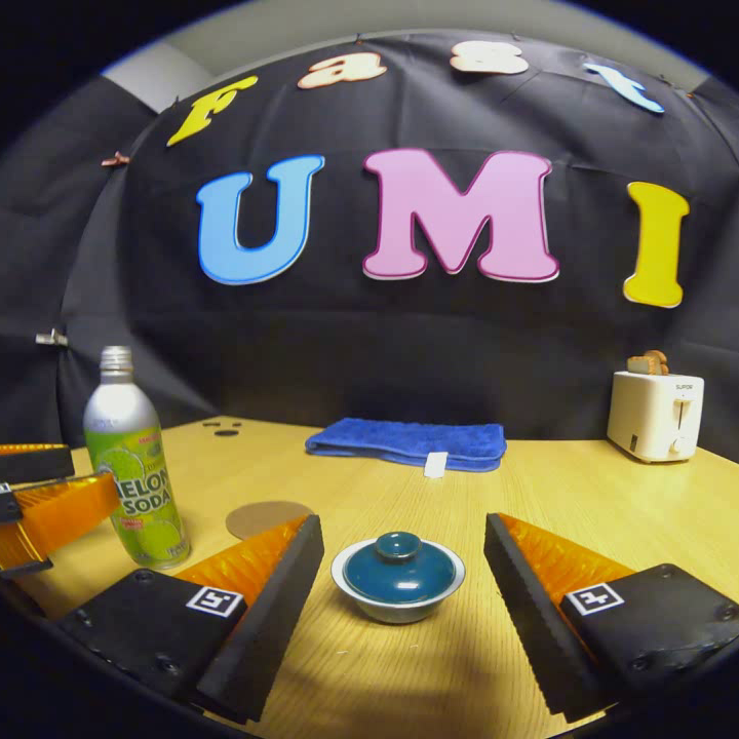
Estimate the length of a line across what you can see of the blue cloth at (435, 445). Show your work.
Actual size ≈ 37.6 cm
Edges: (307, 440), (505, 448)
Apparent size = sqrt((505 - 307)^2 + (448 - 440)^2) = 198 px
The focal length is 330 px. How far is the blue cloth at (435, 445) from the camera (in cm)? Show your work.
Distance from the camera = focal length * actual size / apparent size = 330 * 37.6 / 198 = 62.7 cm
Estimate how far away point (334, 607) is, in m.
0.182
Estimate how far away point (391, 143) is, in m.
0.531
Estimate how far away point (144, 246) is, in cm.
64.0
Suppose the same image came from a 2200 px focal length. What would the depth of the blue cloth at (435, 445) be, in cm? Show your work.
Distance from the camera = focal length * actual size / apparent size = 2200 * 37.6 / 198 = 417.8 cm
